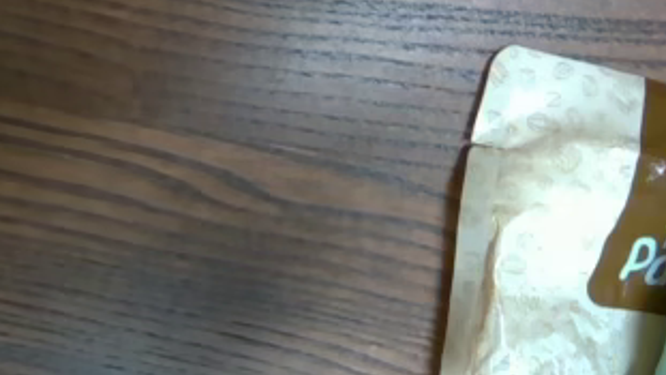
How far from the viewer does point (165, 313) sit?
0.199 metres

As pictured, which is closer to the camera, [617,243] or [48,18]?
[48,18]

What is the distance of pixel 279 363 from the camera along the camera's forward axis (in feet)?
0.678

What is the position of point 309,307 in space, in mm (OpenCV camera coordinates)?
(-7, 35, 204)

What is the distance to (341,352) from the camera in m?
0.208

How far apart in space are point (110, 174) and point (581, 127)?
0.424 feet

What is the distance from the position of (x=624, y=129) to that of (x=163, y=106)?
12.5 centimetres

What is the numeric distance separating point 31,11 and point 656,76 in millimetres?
169

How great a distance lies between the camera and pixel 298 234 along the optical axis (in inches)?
7.80

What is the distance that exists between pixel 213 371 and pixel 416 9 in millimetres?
118

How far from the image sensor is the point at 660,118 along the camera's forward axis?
7.88 inches

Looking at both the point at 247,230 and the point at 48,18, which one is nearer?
the point at 48,18

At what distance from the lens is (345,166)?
0.195 m

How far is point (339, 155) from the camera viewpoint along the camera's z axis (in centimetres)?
19.4

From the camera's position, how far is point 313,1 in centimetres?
18.4

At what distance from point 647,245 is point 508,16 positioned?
0.242ft

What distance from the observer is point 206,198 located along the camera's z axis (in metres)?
0.192

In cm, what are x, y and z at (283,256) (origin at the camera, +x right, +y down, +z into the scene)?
(-1.4, 2.0, 19.9)

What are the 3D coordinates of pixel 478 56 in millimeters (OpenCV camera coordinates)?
(39, -35, 193)

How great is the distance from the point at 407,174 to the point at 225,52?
6.0 centimetres
